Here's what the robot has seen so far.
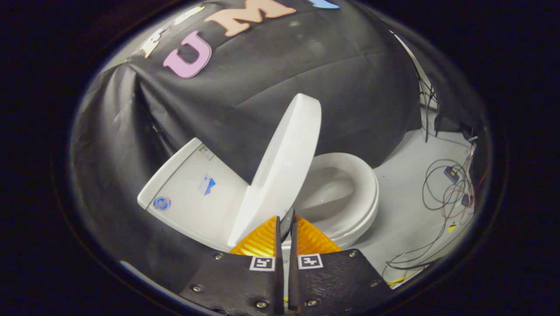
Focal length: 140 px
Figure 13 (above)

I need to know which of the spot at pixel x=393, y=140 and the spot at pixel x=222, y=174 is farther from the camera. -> The spot at pixel x=393, y=140.
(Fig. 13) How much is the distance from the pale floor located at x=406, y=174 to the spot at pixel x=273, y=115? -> 0.77 metres.
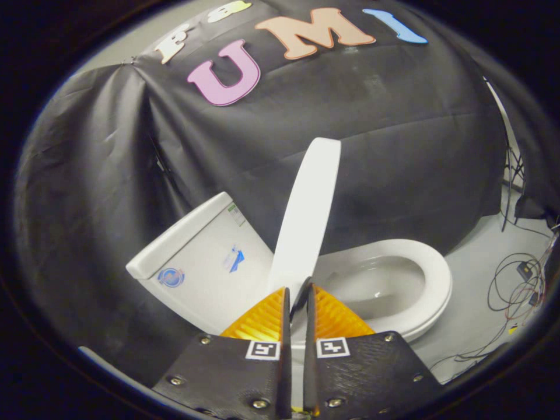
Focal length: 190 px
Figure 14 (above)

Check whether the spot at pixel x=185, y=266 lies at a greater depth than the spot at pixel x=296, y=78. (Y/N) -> N.
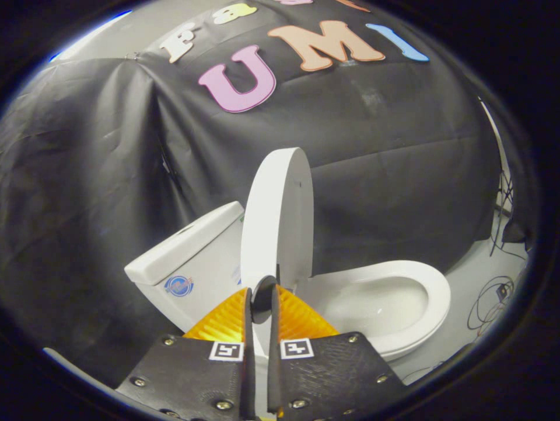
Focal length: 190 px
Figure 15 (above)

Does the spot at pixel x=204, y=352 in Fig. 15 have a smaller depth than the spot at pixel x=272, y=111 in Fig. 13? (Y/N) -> Y.
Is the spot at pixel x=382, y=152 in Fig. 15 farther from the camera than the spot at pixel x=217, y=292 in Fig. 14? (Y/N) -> Y.
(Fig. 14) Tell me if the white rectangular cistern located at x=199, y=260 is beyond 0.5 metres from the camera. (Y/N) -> N.
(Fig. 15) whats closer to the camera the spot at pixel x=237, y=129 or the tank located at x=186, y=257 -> The tank located at x=186, y=257.
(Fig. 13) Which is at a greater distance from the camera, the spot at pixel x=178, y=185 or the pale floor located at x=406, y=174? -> The pale floor located at x=406, y=174.
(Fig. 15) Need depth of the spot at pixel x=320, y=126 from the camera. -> 0.61 metres.
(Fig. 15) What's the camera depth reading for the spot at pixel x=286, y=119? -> 0.63 metres.
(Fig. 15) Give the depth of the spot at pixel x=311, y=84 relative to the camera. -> 0.54 metres.
